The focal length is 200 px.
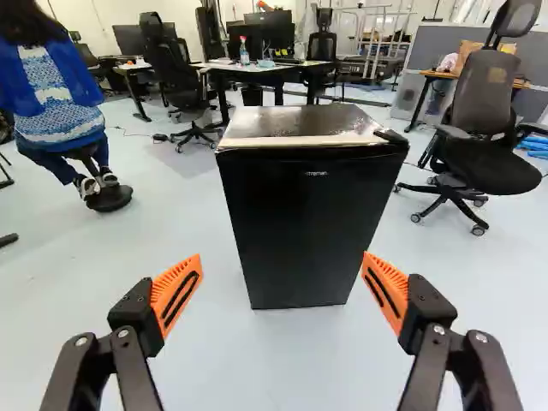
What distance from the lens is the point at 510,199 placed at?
1632mm

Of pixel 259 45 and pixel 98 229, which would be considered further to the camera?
pixel 259 45

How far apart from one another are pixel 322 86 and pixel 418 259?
102.38 inches

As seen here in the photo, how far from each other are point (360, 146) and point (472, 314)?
104.8 cm

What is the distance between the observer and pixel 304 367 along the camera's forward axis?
793 millimetres

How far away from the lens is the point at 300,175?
51.5 cm

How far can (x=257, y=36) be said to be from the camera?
2189 millimetres

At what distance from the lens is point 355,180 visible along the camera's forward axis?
21.00 inches

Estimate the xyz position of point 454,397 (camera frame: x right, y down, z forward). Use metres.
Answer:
(0.620, 0.663, 0.709)

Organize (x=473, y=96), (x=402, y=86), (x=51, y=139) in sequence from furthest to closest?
(x=402, y=86) → (x=473, y=96) → (x=51, y=139)

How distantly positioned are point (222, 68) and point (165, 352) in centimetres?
228.9

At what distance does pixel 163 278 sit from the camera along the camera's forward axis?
0.465ft

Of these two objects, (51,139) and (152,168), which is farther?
(152,168)

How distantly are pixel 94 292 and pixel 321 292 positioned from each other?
3.811 ft

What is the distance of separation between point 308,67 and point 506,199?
214.7cm

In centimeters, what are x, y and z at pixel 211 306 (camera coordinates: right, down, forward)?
(-34.5, 44.6, 98.9)

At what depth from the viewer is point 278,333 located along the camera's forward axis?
0.890 m

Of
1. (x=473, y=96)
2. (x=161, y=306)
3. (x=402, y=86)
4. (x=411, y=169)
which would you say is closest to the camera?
(x=161, y=306)

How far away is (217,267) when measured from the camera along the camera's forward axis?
116.2cm

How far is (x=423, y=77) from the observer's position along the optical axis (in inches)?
107.59

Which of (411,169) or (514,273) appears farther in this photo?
(411,169)

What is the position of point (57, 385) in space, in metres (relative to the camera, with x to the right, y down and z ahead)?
(-0.093, 0.071, 0.079)

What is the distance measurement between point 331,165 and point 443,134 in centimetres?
105.4
